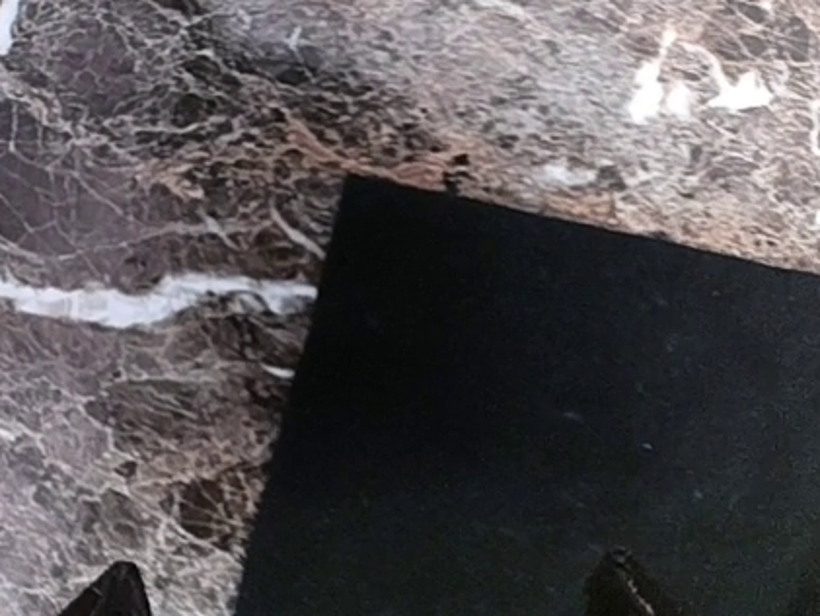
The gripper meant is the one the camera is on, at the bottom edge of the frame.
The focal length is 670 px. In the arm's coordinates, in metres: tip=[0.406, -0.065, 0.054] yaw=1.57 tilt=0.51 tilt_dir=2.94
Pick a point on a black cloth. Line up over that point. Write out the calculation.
Black cloth: pixel (530, 394)
Spot straight below the gripper: (350, 520)
Gap right in the image ≈ 0.038 m
Gap up in the image ≈ 0.025 m
Image right, in the arm's axes = (cos(yaw), sin(yaw)) = (cos(1.57), sin(1.57)) = (0.001, 1.000)
Image up, in the arm's axes = (-sin(yaw), cos(yaw)) = (-1.000, 0.001)
Move = gap right × image right + gap up × image up = 0.038 × (0.001, 1.000) + 0.025 × (-1.000, 0.001) = (-0.025, 0.038) m
Target = tip + move = (0.406, -0.065) + (-0.025, 0.038) = (0.381, -0.027) m
Distance to move = √((-0.025)² + 0.038²) = 0.045 m
Lined up already (within 0.02 m)? 0.045 ≥ 0.02, so no
